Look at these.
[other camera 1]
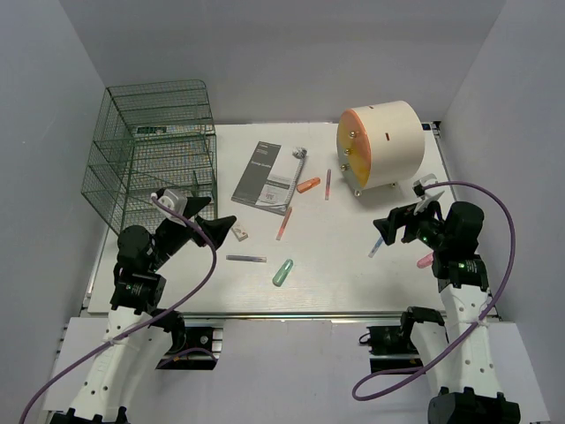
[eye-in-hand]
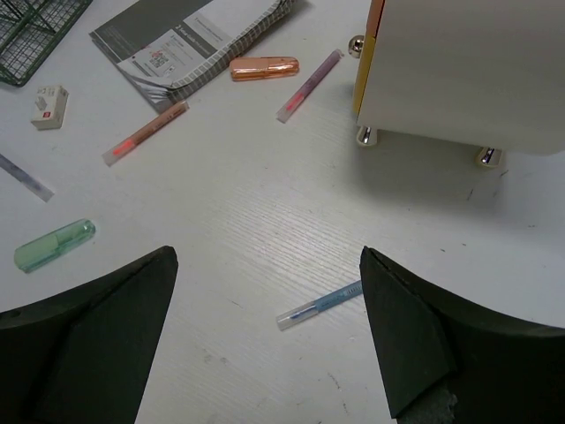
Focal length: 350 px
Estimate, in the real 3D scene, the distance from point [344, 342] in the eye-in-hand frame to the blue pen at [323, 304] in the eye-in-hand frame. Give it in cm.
3.8 centimeters.

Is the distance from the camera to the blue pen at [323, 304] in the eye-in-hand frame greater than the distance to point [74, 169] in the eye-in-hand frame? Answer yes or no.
No.

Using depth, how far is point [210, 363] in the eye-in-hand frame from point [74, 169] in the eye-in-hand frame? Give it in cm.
27.9 centimeters.

